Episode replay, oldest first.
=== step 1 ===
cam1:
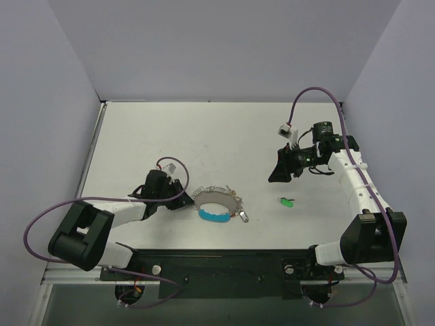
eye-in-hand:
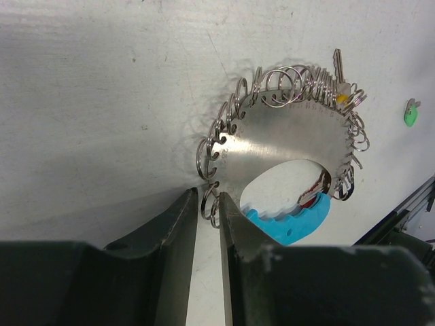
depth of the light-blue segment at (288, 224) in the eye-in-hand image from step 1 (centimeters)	21.4
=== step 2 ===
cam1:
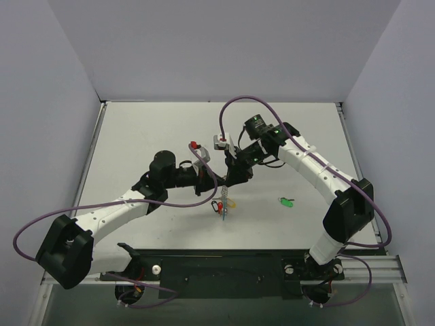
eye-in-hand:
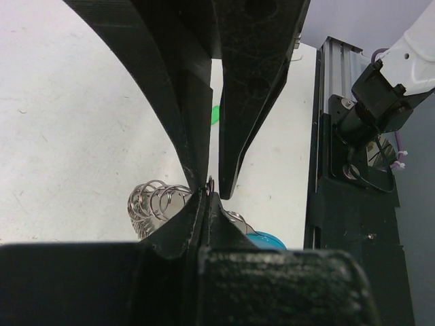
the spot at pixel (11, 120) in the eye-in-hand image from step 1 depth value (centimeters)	9.0
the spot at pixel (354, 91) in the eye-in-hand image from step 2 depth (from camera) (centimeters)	40.2
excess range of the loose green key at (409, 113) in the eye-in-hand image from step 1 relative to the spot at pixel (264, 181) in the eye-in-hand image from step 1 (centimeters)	16.1
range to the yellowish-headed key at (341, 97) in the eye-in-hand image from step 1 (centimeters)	22.1
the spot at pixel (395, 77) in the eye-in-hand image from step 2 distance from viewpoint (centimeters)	34.0
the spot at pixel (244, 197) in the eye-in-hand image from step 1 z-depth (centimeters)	18.4
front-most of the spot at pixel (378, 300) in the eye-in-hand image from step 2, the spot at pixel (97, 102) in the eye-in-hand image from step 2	spot at pixel (378, 300) in the eye-in-hand image from step 2
